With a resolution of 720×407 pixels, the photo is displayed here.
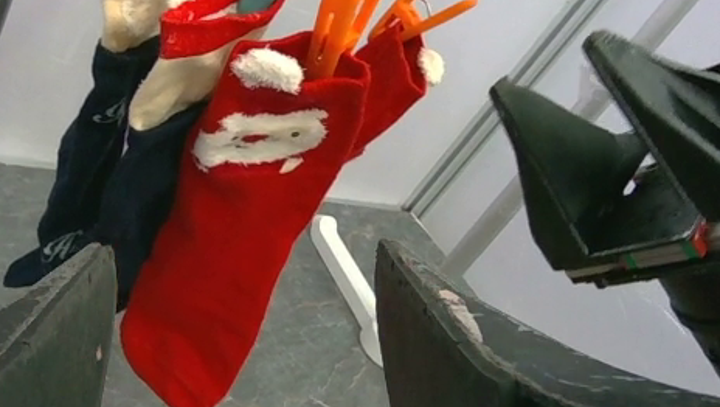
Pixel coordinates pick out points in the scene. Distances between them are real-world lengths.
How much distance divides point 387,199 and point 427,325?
0.97m

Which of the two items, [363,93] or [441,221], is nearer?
[363,93]

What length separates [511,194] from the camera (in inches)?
25.55

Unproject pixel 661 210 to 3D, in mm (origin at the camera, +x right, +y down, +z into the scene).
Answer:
(119, 2, 292)

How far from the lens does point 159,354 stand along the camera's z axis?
0.36m

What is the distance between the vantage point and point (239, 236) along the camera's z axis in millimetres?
330

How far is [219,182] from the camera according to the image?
30.8cm

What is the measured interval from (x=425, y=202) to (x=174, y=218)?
79.9 cm

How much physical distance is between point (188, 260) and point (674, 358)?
2.326ft

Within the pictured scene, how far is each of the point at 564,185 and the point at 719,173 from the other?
0.06 meters

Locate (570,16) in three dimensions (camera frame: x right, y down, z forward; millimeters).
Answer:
(282, -257, 961)

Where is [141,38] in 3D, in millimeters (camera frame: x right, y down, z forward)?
(-92, -70, 272)

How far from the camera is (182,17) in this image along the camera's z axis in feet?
0.83

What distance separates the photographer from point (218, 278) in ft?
1.12

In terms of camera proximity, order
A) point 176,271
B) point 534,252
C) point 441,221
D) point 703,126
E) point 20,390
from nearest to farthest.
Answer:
1. point 20,390
2. point 703,126
3. point 176,271
4. point 534,252
5. point 441,221

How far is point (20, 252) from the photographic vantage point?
0.55 meters

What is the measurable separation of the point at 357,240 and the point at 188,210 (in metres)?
0.60

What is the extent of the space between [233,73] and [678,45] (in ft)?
2.53

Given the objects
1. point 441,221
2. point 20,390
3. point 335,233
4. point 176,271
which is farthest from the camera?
point 441,221

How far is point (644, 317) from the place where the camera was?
0.89 meters

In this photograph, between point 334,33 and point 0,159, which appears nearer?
point 334,33

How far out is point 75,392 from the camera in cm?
10.7

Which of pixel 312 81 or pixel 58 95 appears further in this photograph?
pixel 58 95
